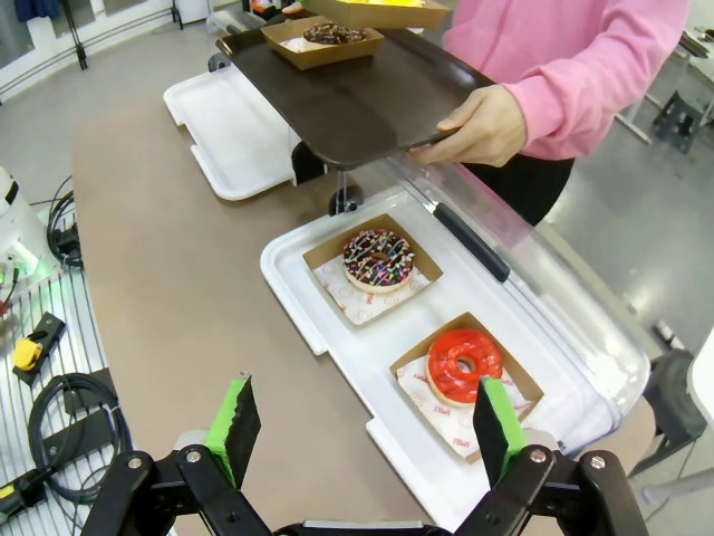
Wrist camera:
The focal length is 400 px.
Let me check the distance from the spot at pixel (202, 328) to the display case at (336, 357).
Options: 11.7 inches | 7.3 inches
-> 7.3 inches
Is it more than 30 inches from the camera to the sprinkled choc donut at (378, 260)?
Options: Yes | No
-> No
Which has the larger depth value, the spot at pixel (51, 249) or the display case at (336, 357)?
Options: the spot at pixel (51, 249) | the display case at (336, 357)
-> the spot at pixel (51, 249)
